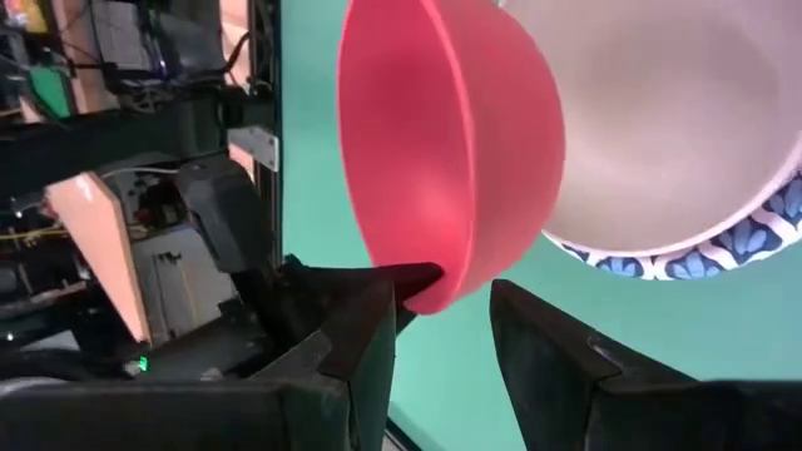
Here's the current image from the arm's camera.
(1) Which vertical edge of the frame is the closest one to the plain cream-white bowl near <678, 69>, right or left?
Solution: right
(2) Going by the picture, should the blue-patterned bowl near <767, 232> be shifted right or left to make it more off-centre?
Solution: right
